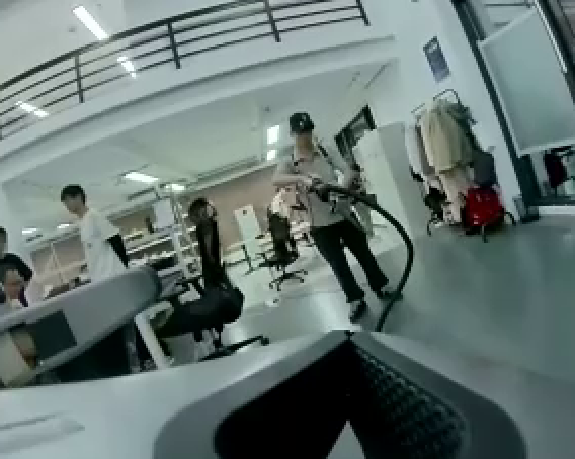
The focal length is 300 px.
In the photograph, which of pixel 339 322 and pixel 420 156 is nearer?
pixel 339 322

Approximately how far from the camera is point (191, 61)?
129.27 inches

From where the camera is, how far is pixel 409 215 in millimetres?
3704

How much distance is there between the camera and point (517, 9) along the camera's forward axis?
5.503 ft

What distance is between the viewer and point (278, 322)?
2634mm

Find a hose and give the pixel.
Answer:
(373, 205)

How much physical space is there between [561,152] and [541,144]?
21.2 cm

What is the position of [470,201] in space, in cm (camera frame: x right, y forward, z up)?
(168.7, 250.2, 23.1)

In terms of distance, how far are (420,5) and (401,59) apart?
783mm

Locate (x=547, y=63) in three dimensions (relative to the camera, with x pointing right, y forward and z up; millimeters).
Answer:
(2019, 1637, 1291)

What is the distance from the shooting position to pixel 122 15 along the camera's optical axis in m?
3.204

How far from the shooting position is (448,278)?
82.66 inches

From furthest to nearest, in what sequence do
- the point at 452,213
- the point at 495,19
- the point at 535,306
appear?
the point at 452,213 > the point at 495,19 > the point at 535,306

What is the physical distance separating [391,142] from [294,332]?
8.900 ft

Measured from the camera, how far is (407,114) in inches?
139.15

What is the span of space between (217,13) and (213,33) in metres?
0.284

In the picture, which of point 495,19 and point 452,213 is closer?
point 495,19

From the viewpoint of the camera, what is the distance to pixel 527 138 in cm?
219.2
